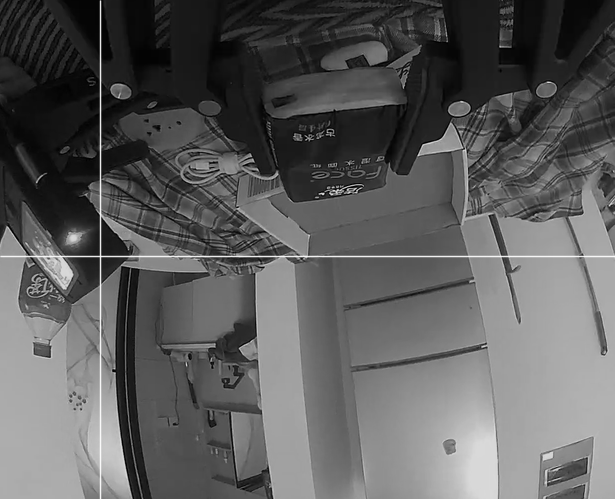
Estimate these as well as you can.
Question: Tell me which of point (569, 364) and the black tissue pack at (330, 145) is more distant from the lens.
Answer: point (569, 364)

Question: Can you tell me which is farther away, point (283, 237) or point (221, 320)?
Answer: point (221, 320)

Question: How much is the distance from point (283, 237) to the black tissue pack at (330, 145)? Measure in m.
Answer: 0.315

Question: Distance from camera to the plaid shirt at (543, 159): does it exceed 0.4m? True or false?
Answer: False.

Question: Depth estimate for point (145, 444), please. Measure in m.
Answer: 1.535

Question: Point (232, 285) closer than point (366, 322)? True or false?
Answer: False.

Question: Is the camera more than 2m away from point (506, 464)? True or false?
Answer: False.

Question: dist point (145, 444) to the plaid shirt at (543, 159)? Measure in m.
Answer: 2.352

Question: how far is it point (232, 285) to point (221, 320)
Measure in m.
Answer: 0.200

